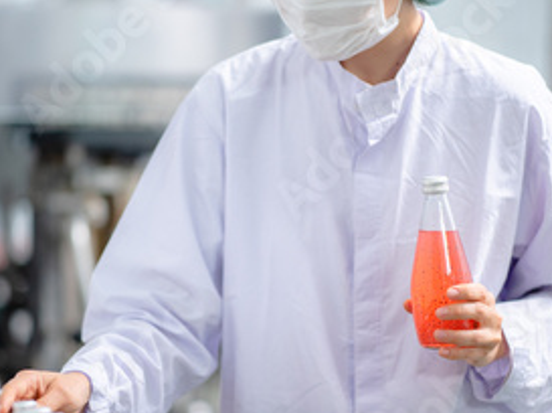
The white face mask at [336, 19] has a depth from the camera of 2.45 metres.
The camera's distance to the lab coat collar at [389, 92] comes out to 2.54 metres.
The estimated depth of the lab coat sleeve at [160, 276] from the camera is 2.58 metres.
